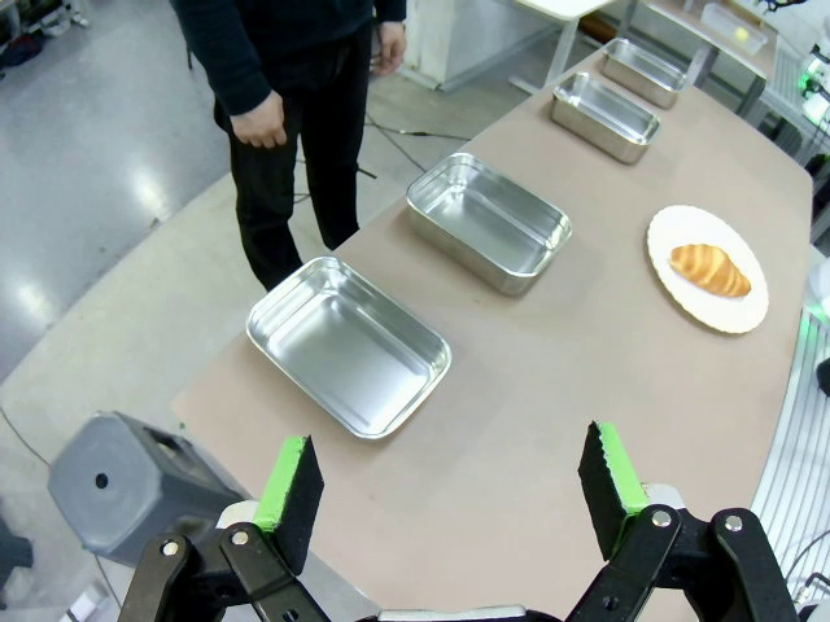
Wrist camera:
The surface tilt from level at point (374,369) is 1°.
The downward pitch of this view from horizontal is 60°.
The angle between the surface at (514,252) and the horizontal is 1°.
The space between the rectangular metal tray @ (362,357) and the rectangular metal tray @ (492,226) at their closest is 103 mm.
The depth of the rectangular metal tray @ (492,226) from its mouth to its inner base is 53 mm.
